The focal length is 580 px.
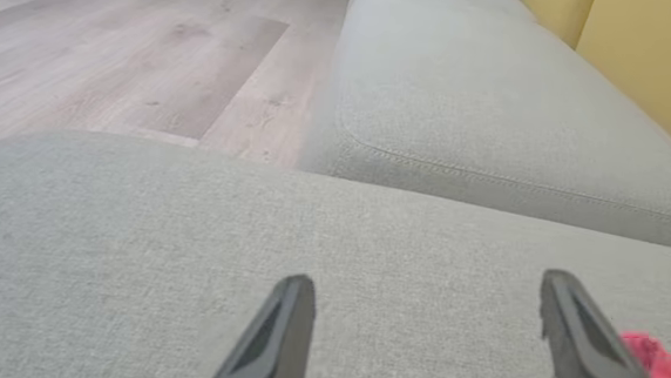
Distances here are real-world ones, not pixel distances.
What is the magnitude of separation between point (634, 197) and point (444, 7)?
0.791m

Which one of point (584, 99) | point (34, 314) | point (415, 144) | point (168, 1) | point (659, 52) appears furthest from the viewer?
point (168, 1)

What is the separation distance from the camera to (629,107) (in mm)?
923

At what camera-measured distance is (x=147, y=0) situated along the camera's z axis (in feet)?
7.400

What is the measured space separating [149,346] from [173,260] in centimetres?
6.7

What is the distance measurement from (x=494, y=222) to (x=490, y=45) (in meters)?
0.696

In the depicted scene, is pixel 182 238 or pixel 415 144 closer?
pixel 182 238

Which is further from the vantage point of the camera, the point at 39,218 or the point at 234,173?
the point at 234,173

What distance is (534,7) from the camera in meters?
2.032

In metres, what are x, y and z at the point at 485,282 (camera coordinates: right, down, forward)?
(0.090, 0.056, 0.336)

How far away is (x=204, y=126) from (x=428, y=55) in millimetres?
688

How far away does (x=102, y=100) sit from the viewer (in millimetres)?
1409

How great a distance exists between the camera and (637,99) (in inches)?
43.64

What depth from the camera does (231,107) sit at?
1.515m

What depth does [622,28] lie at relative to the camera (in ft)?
4.165

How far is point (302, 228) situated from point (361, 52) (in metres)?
0.579

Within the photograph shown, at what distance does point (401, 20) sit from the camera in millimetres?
1079

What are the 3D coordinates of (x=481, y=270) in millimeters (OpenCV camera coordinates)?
(91, 51, 347)

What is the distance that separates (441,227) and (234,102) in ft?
3.993

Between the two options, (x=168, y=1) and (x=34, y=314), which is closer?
(x=34, y=314)

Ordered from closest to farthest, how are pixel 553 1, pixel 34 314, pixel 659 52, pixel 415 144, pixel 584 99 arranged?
pixel 34 314 < pixel 415 144 < pixel 584 99 < pixel 659 52 < pixel 553 1

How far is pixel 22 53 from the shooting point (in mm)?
1565

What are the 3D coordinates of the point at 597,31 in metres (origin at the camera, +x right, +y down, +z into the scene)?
(0.663, -0.405, 1.410)
